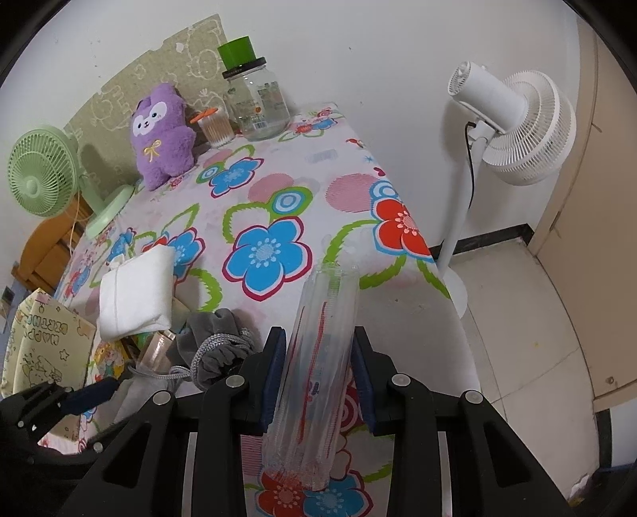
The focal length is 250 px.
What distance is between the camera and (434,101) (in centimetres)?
43.4

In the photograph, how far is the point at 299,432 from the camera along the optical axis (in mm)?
86

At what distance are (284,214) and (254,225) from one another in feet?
0.103

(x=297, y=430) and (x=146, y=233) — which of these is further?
(x=146, y=233)

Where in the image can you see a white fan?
[514, 123]

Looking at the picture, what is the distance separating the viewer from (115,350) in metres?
0.153

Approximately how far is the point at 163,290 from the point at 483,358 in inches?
38.20

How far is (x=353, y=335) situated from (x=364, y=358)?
0.064 feet

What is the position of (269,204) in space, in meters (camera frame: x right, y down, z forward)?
(-0.048, -0.070, 0.244)

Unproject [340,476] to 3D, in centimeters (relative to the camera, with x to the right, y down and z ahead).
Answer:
(1.3, 11.1, 9.9)

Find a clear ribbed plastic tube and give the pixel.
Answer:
[319,366]

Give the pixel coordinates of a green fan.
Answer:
(44, 175)

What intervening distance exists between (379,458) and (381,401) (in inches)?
2.60

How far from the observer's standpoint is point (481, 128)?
1.128 ft

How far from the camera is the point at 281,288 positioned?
0.589ft

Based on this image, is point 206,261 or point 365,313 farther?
point 206,261

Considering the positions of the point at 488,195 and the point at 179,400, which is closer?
the point at 179,400

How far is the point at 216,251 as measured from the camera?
22.2 centimetres

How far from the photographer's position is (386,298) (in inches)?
6.12

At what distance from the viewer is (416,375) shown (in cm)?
12.3
